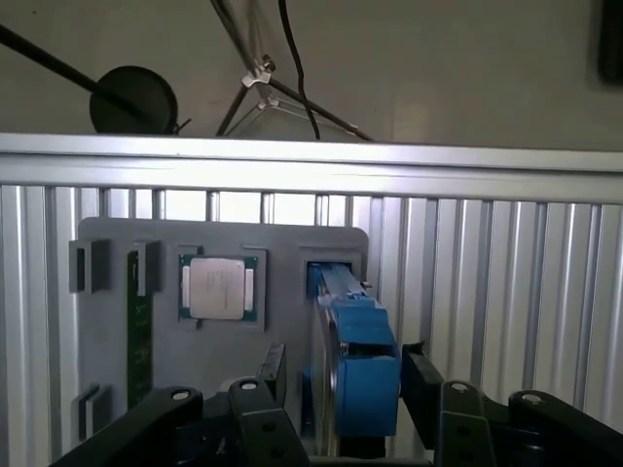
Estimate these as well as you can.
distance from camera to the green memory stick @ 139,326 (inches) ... 10.3
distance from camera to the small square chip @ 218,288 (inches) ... 10.2
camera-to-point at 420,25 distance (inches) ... 41.3
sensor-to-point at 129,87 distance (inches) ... 39.8
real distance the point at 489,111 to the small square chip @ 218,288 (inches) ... 41.2
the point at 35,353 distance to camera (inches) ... 11.1
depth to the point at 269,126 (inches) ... 40.6
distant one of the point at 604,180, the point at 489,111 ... point at 489,111
